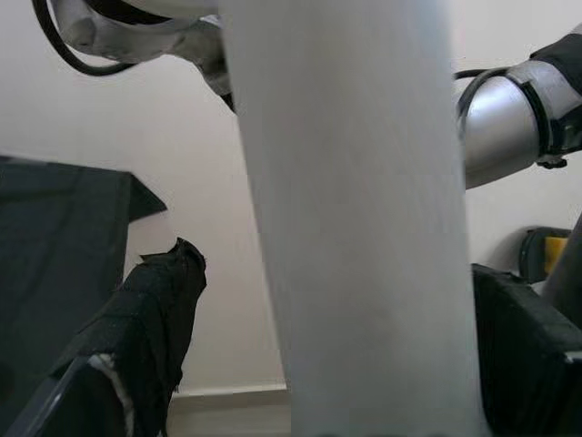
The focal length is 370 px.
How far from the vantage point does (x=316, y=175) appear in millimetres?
61

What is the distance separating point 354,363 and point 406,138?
0.04m

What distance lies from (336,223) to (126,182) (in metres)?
0.66

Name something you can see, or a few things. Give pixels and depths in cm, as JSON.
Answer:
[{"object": "leg", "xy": [355, 219], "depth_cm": 6.0}]

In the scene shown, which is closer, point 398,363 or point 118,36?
point 398,363

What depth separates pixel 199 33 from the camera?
0.22m

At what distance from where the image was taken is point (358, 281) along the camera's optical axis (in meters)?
0.06

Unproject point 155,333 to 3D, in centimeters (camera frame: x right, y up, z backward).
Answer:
(-2.6, -2.2, -7.0)

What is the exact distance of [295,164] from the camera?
0.205 feet

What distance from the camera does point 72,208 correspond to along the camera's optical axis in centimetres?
55.2

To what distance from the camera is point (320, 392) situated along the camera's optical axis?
0.225ft

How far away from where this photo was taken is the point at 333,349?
6.5 centimetres

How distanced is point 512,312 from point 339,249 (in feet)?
0.12

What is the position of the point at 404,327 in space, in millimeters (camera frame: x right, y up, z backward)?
(19, -19, -63)

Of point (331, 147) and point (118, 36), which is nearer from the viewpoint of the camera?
point (331, 147)

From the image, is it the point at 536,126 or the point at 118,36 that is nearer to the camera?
the point at 118,36

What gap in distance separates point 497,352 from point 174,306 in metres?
0.07

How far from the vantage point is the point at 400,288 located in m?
0.06
